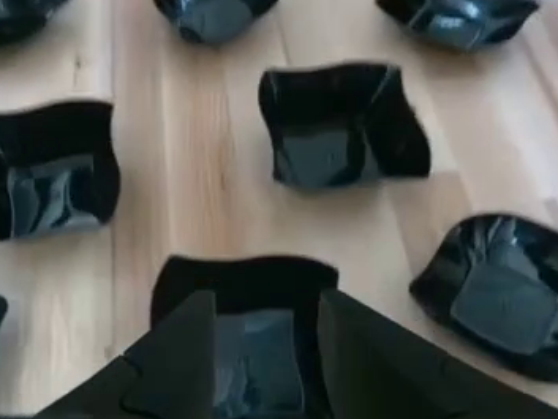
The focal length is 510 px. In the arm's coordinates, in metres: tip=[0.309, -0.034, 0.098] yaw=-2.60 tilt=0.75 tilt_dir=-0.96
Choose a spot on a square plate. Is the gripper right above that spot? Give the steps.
Square plate: at (252, 353)
Going straight down, the gripper lands at: (265, 389)
Error right in the picture ≈ -0.007 m
Error up in the picture ≈ 0.018 m
Picture right, in the arm's axes = (cos(yaw), sin(yaw)) = (cos(-2.60), sin(-2.60)) = (-0.857, -0.516)
Picture up, in the arm's axes = (-sin(yaw), cos(yaw)) = (0.516, -0.857)
Move = error right × picture right + error up × picture up = -0.007 × (-0.857, -0.516) + 0.018 × (0.516, -0.857) = (0.015, -0.012) m
Goal = tip + move = (0.309, -0.034) + (0.015, -0.012) = (0.324, -0.046) m
Distance to move = √(0.015² + (-0.012)²) = 0.019 m
Lined up (within 0.02 m)? 0.019 < 0.02, so yes
